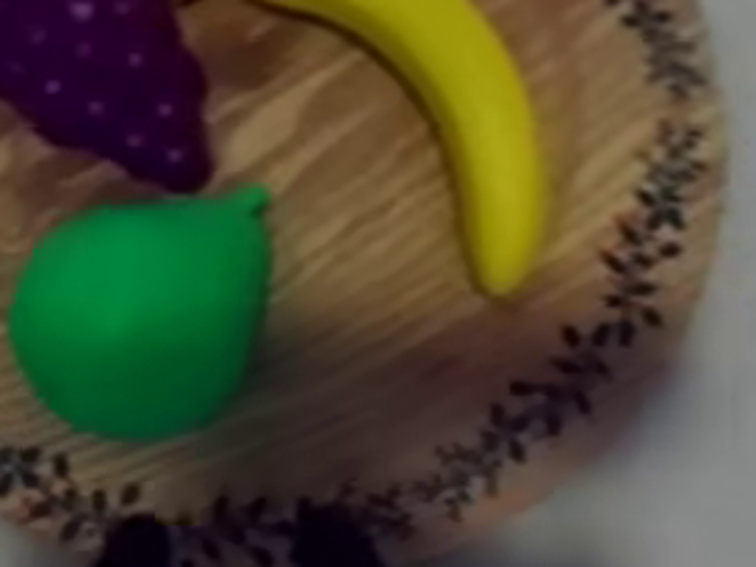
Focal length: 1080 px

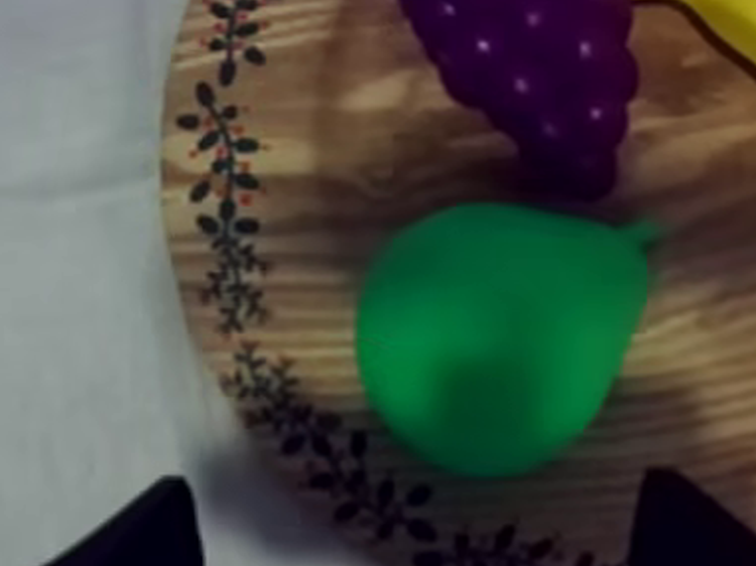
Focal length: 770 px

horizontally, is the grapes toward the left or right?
right

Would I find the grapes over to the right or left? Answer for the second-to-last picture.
left

